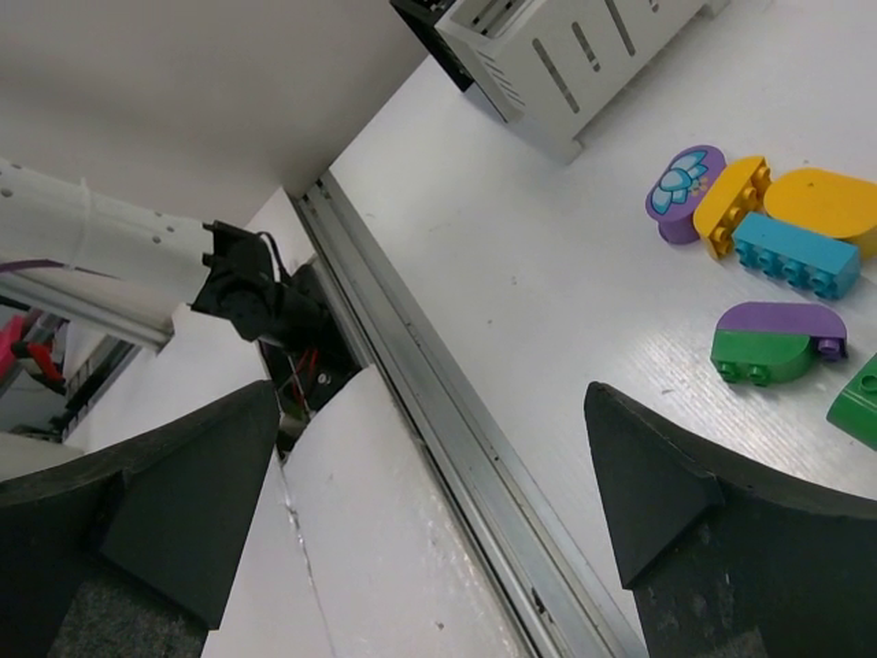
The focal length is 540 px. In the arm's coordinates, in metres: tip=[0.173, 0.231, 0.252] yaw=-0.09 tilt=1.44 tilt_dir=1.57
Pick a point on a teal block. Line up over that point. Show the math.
Teal block: at (795, 257)
Where the gripper would land: (675, 529)
Error right in the picture ~ 0.105 m
Error up in the picture ~ 0.130 m
Picture right, in the arm's axes = (cos(yaw), sin(yaw)) = (cos(-0.09), sin(-0.09)) = (0.996, -0.090)
Picture up, in the arm's axes = (-sin(yaw), cos(yaw)) = (0.090, 0.996)
Move = error right * picture right + error up * picture up = 0.105 * (0.996, -0.090) + 0.130 * (0.090, 0.996) = (0.116, 0.120) m
Goal = tip + move = (0.173, 0.231) + (0.116, 0.120) = (0.289, 0.351) m
Length of the move = sqrt(0.116**2 + 0.120**2) = 0.167 m
Lined up already (within 0.02 m)? 0.167 >= 0.02, so no
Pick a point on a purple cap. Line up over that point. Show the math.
Purple cap: at (784, 318)
Where the gripper would land: (675, 529)
Error right in the picture ~ 0.089 m
Error up in the picture ~ 0.095 m
Picture right, in the arm's axes = (cos(yaw), sin(yaw)) = (cos(-0.09), sin(-0.09)) = (0.996, -0.090)
Picture up, in the arm's axes = (-sin(yaw), cos(yaw)) = (0.090, 0.996)
Move = error right * picture right + error up * picture up = 0.089 * (0.996, -0.090) + 0.095 * (0.090, 0.996) = (0.097, 0.087) m
Goal = tip + move = (0.173, 0.231) + (0.097, 0.087) = (0.270, 0.318) m
Length of the move = sqrt(0.097**2 + 0.087**2) = 0.130 m
Lined up already (within 0.02 m)? 0.130 >= 0.02, so no
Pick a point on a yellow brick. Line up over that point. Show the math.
Yellow brick: at (731, 204)
Where the gripper would land: (675, 529)
Error right in the picture ~ 0.083 m
Error up in the picture ~ 0.181 m
Picture right, in the arm's axes = (cos(yaw), sin(yaw)) = (cos(-0.09), sin(-0.09)) = (0.996, -0.090)
Picture up, in the arm's axes = (-sin(yaw), cos(yaw)) = (0.090, 0.996)
Move = error right * picture right + error up * picture up = 0.083 * (0.996, -0.090) + 0.181 * (0.090, 0.996) = (0.099, 0.173) m
Goal = tip + move = (0.173, 0.231) + (0.099, 0.173) = (0.272, 0.404) m
Length of the move = sqrt(0.099**2 + 0.173**2) = 0.199 m
Lined up already (within 0.02 m)? 0.199 >= 0.02, so no
